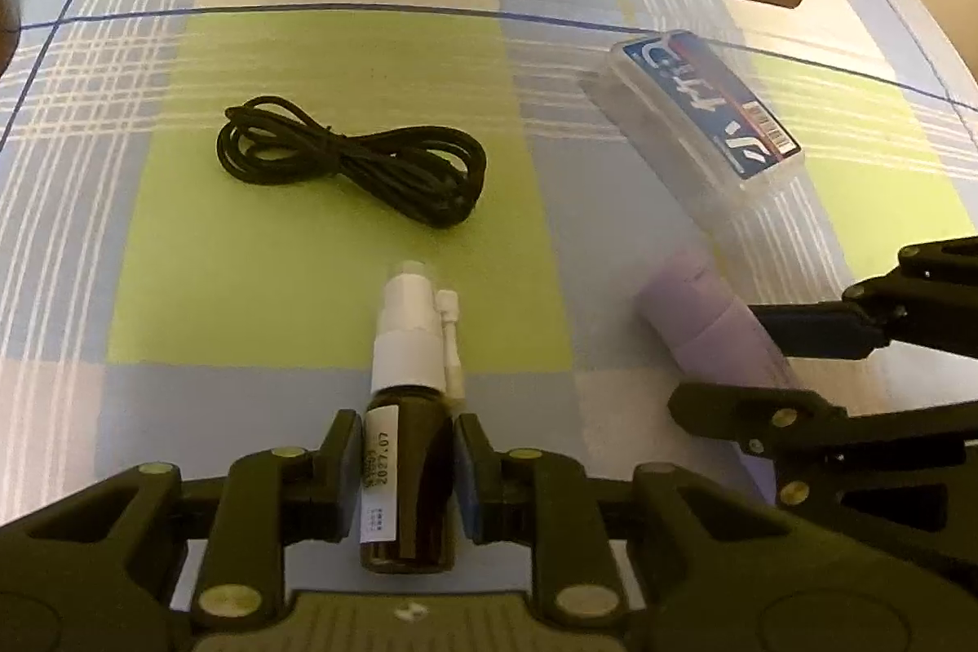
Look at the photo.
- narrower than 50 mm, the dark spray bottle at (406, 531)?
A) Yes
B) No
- A
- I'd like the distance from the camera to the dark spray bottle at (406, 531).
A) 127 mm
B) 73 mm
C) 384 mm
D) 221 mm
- A
